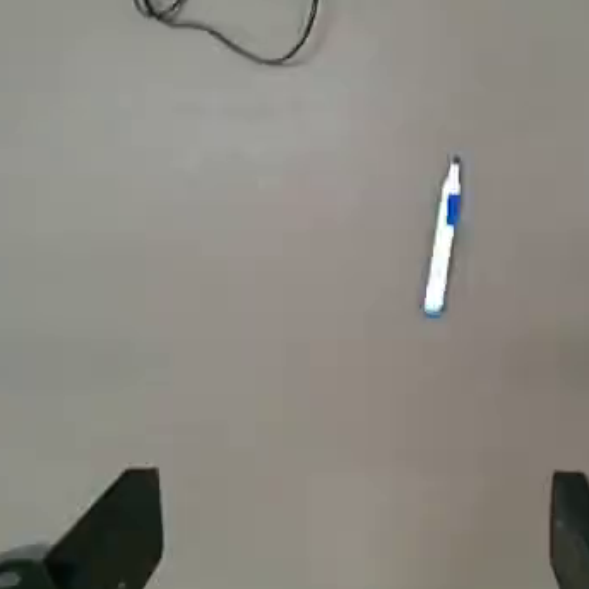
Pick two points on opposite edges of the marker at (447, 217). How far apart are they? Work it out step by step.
Physical size ~ 13.6 cm
Edge pixels: (431, 316), (457, 157)
Apparent size = sqrt((457 - 431)**2 + (316 - 157)**2) = 161 px
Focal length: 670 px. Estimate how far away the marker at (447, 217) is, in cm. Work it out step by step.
Distance from the camera = focal length * physical size / apparent size = 670 * 13.6 / 161 = 56.6 cm
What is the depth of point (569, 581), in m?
0.12
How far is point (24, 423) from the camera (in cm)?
63.6
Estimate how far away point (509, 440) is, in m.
0.59
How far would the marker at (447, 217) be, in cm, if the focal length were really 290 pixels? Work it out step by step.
Distance from the camera = focal length * physical size / apparent size = 290 * 13.6 / 161 = 24.5 cm
